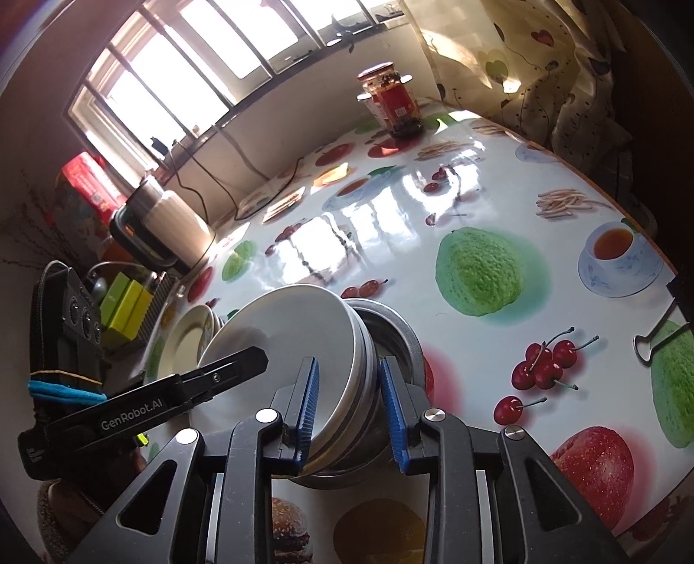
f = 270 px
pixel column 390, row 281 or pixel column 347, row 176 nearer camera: pixel column 390, row 281
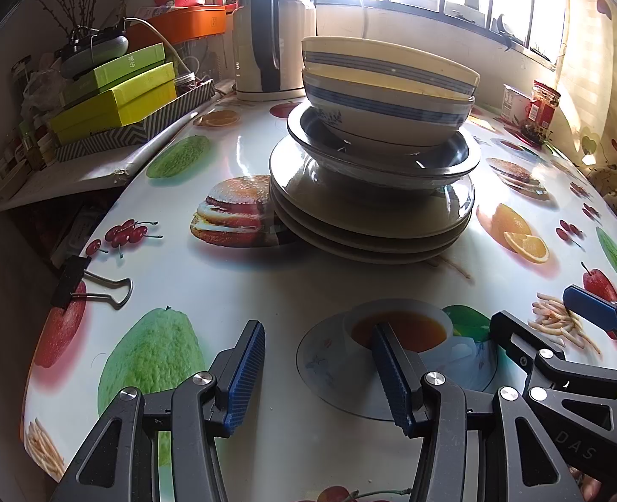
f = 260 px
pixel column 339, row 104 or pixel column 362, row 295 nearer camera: pixel column 339, row 104
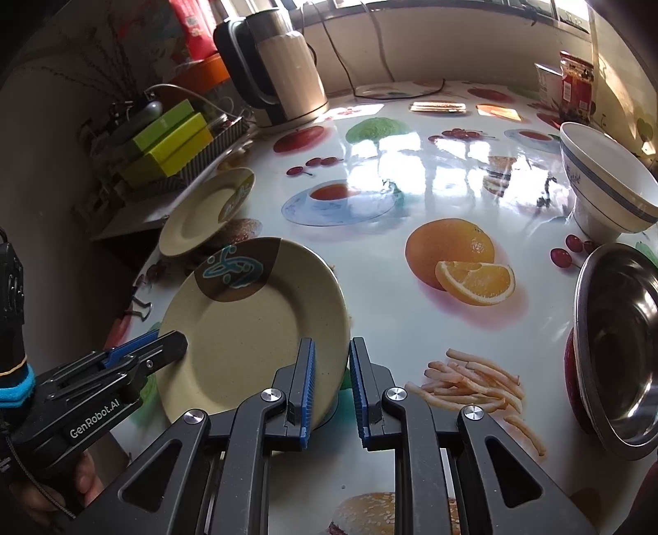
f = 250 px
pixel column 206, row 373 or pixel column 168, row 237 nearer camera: pixel column 206, row 373
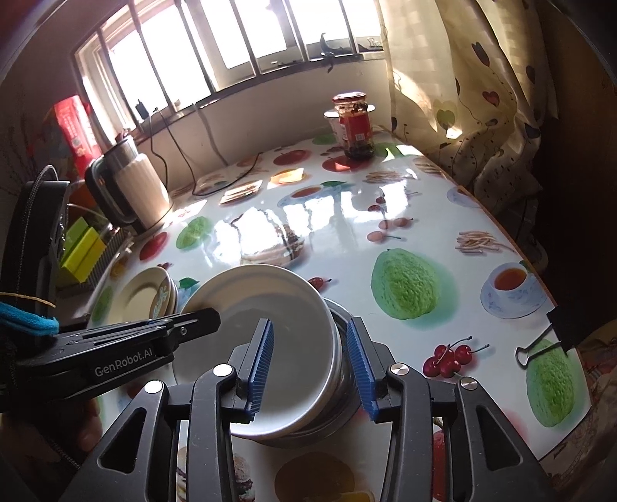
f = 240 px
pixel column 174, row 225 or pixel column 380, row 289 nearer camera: pixel column 380, row 289
